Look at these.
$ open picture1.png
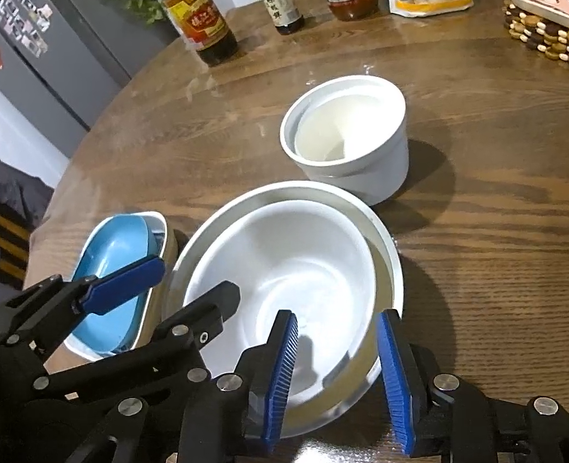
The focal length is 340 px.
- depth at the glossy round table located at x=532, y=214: 18 cm
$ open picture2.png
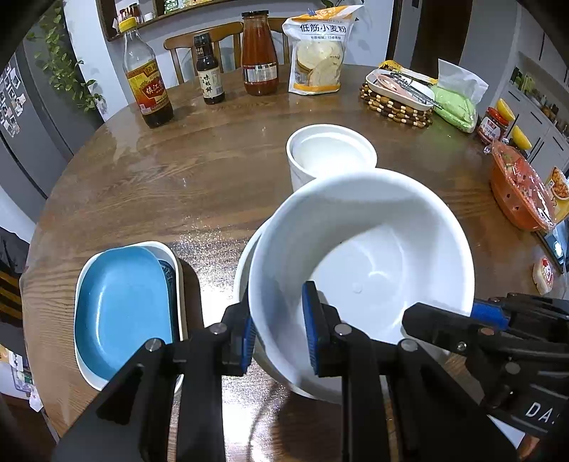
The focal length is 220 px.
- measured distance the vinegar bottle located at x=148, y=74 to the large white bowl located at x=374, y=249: 42 cm
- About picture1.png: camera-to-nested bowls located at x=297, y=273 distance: 21 cm
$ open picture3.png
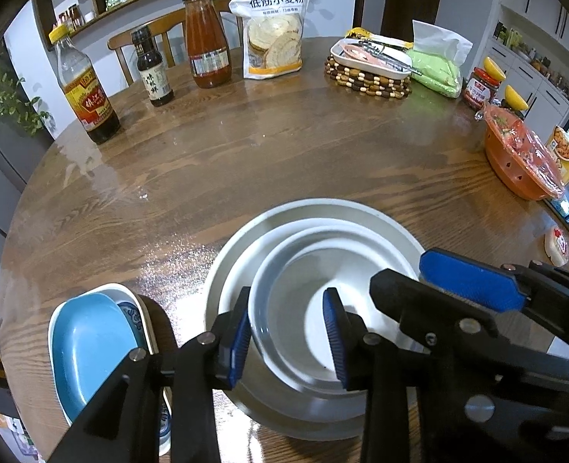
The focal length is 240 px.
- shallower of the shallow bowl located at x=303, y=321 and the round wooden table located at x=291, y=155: the shallow bowl
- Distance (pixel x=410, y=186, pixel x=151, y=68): 41 cm
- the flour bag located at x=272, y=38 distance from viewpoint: 28 cm
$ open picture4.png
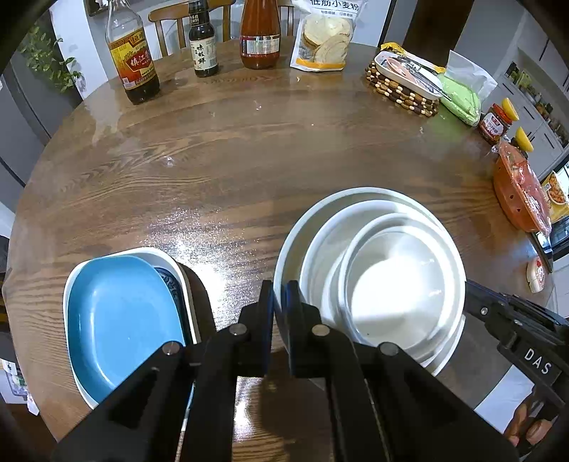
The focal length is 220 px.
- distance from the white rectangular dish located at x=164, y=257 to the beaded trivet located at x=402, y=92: 42 cm
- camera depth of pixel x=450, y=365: 14 cm
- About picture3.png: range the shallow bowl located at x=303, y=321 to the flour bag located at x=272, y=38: 39 cm
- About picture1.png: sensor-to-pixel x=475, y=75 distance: 25 cm
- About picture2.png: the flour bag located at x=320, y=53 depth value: 29 cm
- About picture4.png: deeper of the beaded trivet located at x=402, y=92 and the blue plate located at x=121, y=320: the beaded trivet
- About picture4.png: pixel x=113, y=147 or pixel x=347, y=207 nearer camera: pixel x=347, y=207
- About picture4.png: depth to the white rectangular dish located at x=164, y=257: 14 cm
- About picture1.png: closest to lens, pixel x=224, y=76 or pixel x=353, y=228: pixel x=353, y=228
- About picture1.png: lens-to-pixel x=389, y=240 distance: 15 cm
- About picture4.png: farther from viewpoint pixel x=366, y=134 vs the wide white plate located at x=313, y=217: pixel x=366, y=134
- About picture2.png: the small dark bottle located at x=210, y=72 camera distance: 30 cm
